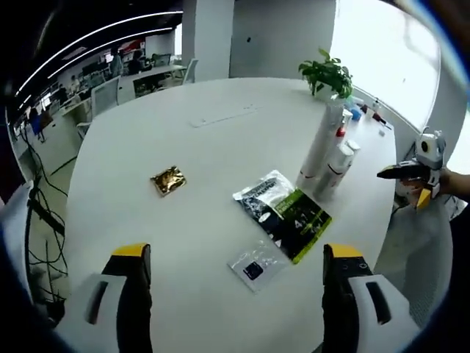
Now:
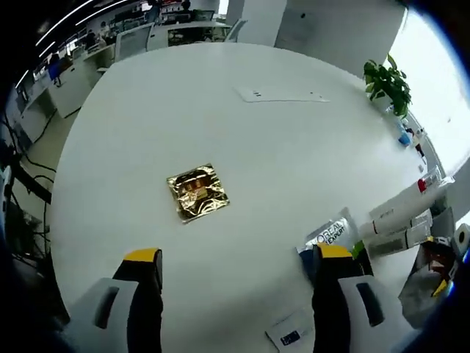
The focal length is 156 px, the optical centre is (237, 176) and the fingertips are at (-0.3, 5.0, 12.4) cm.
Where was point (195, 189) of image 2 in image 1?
[166, 179]
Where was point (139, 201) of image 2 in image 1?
[133, 193]
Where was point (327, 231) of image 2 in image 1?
[260, 185]
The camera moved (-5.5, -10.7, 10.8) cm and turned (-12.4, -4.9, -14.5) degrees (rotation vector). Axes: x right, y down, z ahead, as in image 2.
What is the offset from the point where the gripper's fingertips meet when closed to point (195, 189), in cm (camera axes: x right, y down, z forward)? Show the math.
Match in image 1: (166, 179)
Lens distortion: small
Without the rotation = (166, 179) rotated by (12.4, 4.9, 14.5) degrees = (185, 129)
Disparity in y = 129 − 189 = -60 px
Pixels from centre = 129 − 176 = -47 px
Depth = (focal length × move down − pixels from centre × move ahead) / disparity = (156 × (-10.7) − (-47) × 10.8) / (-60) = (-1669.2 − (-507.6)) / (-60) = -1161.6 / (-60) = 19.4 cm
Right of the camera ≈ -5.5 cm
Down from the camera ≈ 1.6 cm
From the fingertips = (right, down, depth) − fingertips = (-5.5, 1.6, 19.4) − (-0.3, 5.0, 12.4) = (-5.2, -3.4, 7.0) cm
If I closed now, would that point be between the fingertips? no
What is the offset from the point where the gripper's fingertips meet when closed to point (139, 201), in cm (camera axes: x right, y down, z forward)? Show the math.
Match in image 1: (133, 193)
Lens distortion: too large to triangulate
Depth ≈ 16.9 cm
Right of the camera ≈ -12.7 cm
Down from the camera ≈ 3.2 cm
From the fingertips = (right, down, depth) − fingertips = (-12.7, 3.2, 16.9) − (-0.3, 5.0, 12.4) = (-12.4, -1.8, 4.5) cm
If I closed now, would that point be between the fingertips? no
